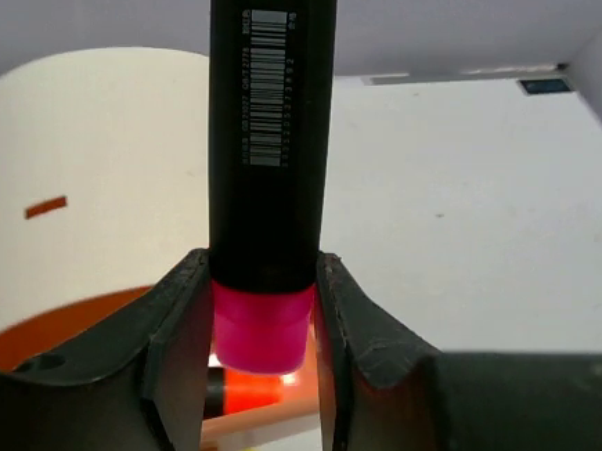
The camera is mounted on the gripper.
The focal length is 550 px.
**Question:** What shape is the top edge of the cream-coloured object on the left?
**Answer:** Its top edge is curved.

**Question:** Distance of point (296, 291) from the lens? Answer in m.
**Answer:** That's 0.133m.

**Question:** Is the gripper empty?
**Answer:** No, it's holding something.

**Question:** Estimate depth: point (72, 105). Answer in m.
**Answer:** Its depth is about 0.300m.

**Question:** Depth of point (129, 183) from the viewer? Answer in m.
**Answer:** The depth is 0.279m.

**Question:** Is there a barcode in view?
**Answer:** Yes, there is a barcode printed on the black object.

